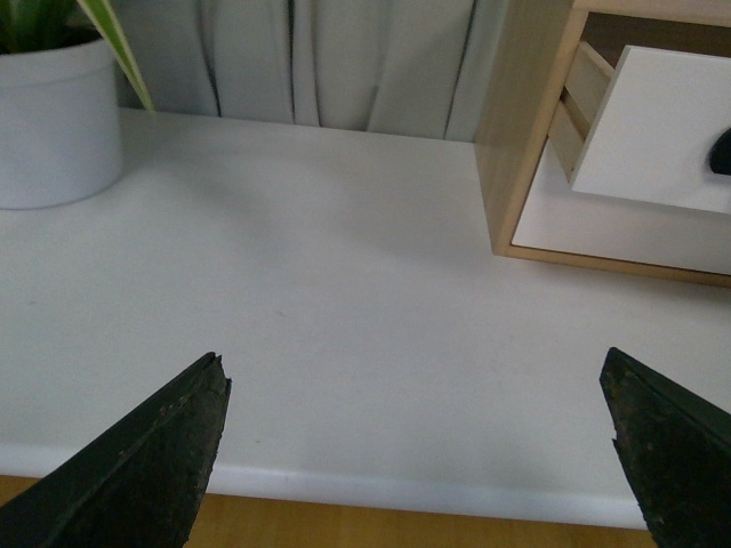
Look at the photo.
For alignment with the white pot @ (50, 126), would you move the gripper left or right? Left.
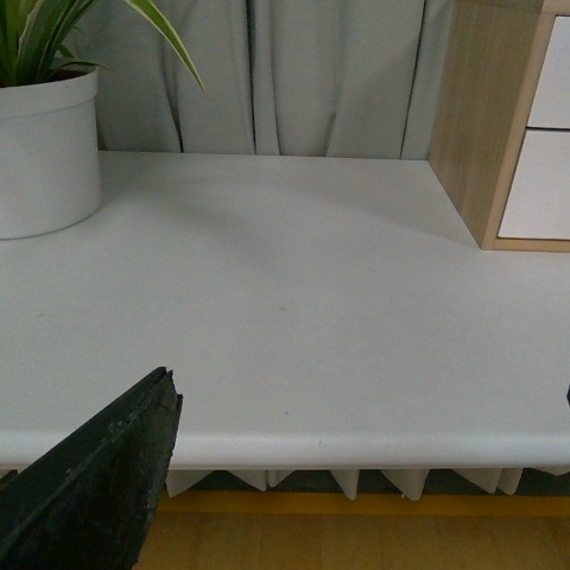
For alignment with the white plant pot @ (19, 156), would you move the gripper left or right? Left.
